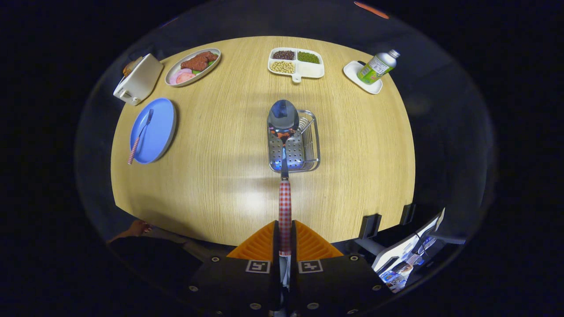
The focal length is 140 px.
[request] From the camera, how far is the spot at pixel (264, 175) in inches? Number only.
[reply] 11
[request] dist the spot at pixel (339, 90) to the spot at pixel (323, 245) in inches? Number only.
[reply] 15
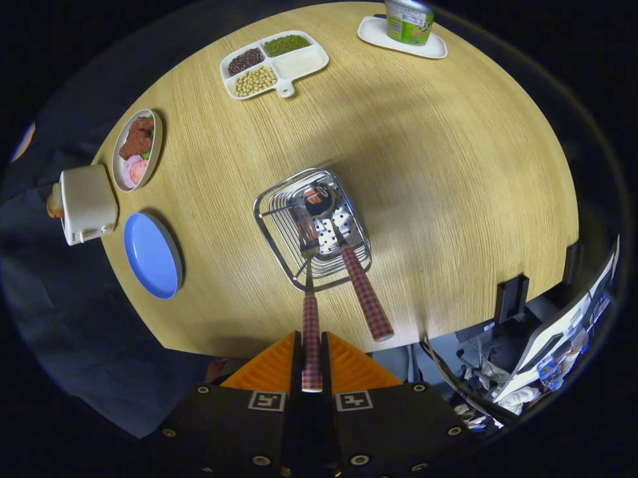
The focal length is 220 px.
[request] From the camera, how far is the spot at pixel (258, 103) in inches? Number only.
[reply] 9
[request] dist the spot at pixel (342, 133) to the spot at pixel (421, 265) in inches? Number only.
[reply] 8
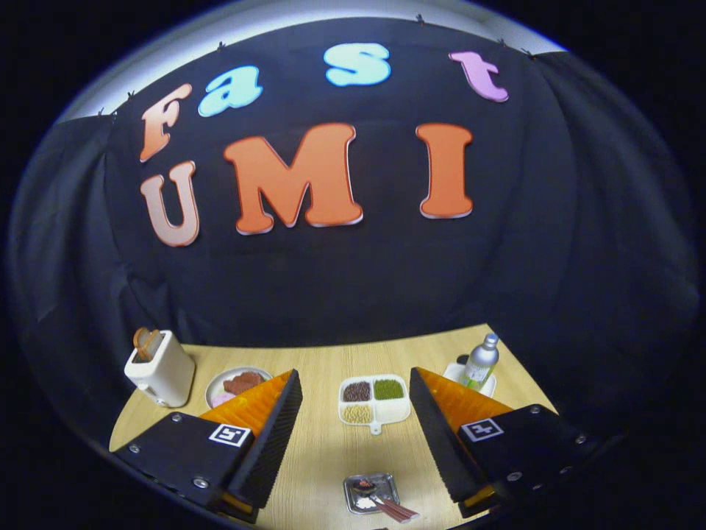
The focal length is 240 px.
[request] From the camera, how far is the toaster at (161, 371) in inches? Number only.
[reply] 15
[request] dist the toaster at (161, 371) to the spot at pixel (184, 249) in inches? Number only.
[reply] 18
